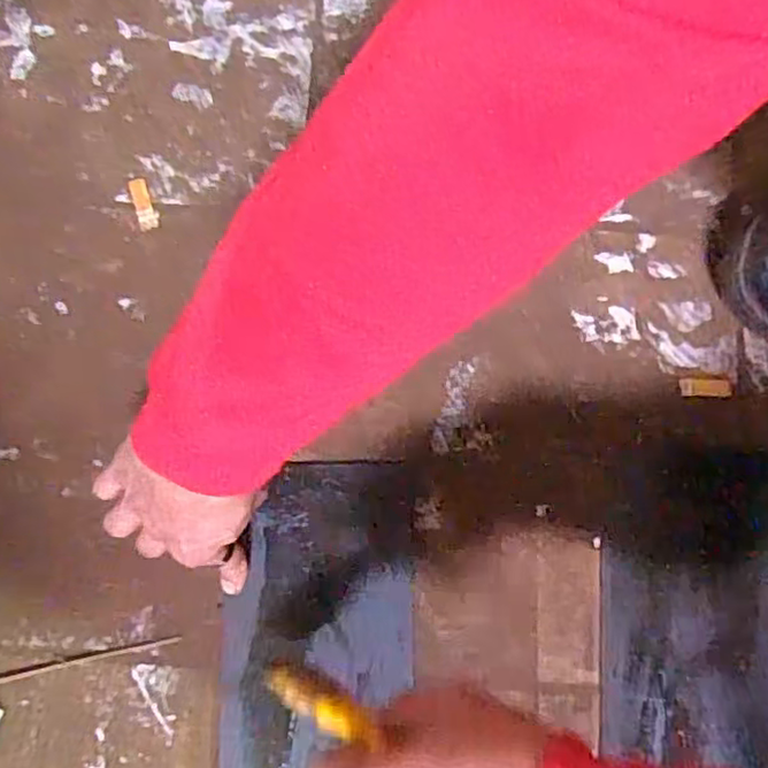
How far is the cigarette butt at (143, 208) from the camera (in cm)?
51.2
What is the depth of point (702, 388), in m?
0.48
